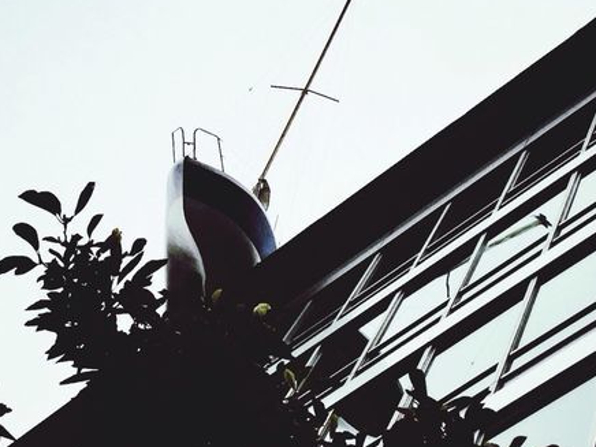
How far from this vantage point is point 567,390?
12221 millimetres

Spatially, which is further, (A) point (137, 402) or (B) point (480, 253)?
(B) point (480, 253)

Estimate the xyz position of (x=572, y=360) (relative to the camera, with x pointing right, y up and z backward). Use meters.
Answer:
(2.97, -1.48, -12.34)

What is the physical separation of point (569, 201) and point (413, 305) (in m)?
3.23

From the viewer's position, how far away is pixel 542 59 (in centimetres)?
1978

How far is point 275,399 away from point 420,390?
70cm

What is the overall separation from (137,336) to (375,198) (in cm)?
1619

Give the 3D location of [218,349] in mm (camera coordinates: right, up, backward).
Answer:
(-398, -621, -5547)

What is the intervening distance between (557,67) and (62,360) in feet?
50.7

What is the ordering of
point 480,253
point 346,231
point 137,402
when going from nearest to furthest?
1. point 137,402
2. point 480,253
3. point 346,231

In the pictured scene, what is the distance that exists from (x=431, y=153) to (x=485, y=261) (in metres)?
4.06

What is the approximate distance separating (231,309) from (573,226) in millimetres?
10724

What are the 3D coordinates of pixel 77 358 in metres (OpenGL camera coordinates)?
(-1.15, -0.70, -5.80)

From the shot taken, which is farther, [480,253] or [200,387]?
[480,253]

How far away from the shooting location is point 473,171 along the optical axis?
20.7 meters

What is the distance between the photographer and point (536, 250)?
52.4 feet

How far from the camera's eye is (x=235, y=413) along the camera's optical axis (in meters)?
5.43

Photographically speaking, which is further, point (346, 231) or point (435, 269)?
point (346, 231)

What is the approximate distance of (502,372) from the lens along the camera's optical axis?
1380 centimetres

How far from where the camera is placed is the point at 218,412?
5.45 meters

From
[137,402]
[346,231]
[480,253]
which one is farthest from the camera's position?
[346,231]

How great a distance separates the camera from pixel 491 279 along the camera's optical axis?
54.3 ft

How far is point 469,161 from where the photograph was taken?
20776 millimetres
